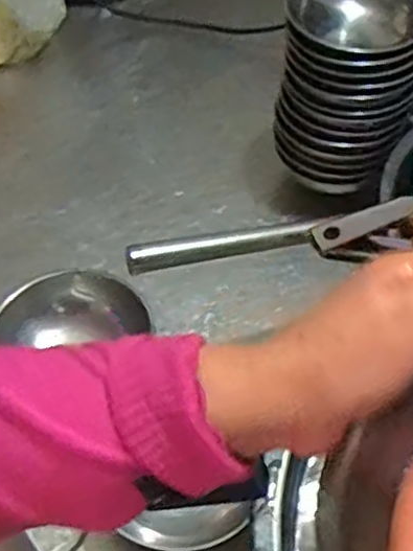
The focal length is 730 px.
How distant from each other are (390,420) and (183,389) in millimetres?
108

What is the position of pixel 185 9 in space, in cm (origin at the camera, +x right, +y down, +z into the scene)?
(-3.5, -44.3, 125.9)

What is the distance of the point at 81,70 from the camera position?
1.10 m

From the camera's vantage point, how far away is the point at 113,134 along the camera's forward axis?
100.4 centimetres

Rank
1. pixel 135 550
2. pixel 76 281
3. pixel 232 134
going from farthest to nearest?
pixel 232 134 → pixel 76 281 → pixel 135 550

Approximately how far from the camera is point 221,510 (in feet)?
2.06

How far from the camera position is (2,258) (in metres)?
0.92

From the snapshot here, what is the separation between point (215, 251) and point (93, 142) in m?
0.40

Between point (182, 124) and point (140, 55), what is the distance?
6.57 inches

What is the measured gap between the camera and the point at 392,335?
12.29 inches

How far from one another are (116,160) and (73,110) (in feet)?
0.40

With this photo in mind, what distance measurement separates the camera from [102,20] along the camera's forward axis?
122.0 cm

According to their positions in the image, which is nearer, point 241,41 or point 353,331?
point 353,331

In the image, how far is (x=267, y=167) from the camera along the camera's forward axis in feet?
3.18

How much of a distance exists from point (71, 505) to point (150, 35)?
934mm

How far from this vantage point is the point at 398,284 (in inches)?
12.52

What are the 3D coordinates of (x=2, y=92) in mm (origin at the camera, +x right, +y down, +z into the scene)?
(-300, -268, 1095)

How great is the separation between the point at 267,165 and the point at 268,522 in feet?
1.84

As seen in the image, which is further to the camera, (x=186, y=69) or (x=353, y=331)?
(x=186, y=69)

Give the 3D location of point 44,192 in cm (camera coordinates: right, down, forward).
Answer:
(-20.6, -10.5, 94.0)

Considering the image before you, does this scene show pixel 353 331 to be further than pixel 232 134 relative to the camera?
No

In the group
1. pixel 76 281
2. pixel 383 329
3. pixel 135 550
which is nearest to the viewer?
pixel 383 329

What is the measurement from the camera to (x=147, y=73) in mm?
1084
